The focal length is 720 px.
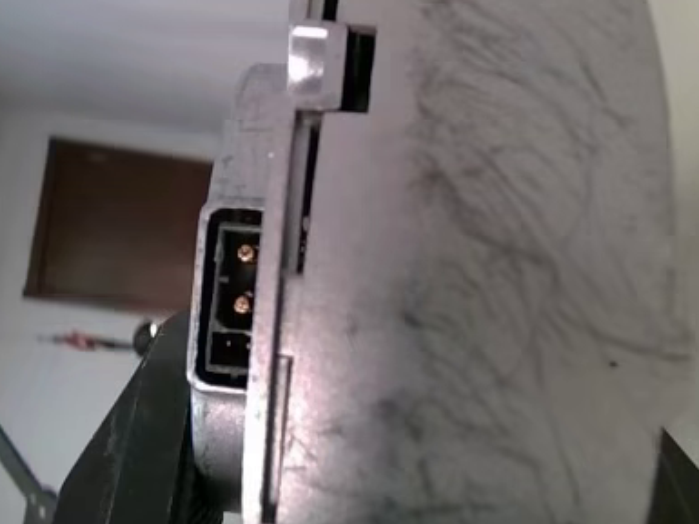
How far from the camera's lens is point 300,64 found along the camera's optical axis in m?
0.060

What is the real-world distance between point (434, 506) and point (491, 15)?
0.134 feet

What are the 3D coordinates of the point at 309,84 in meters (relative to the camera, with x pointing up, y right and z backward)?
(0.015, -0.003, -0.060)

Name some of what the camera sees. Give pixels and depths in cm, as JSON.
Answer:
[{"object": "housing", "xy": [471, 262], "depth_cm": 5.7}]

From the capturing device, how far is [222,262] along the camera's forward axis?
0.068 metres

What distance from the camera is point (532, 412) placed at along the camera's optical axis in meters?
0.058

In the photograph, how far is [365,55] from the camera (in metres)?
0.061

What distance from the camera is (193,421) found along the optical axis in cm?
6.8

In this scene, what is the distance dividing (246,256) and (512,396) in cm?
2.7

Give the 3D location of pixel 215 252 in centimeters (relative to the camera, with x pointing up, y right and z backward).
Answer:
(0.1, -1.3, -6.8)

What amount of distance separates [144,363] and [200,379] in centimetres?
1.4

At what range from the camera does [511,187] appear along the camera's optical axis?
5.8 cm

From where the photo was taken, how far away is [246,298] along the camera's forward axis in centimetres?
6.8

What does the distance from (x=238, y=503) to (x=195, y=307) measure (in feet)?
0.065

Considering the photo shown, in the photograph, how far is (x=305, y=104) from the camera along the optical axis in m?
0.060
